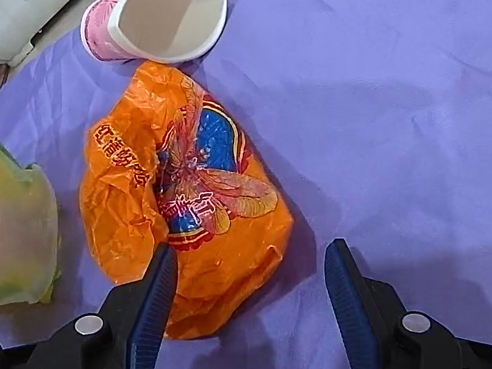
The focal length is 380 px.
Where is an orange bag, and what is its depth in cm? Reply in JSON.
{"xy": [172, 171], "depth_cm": 17.3}
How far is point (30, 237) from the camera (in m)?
0.170
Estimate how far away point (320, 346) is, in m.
0.117
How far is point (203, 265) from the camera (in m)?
0.137
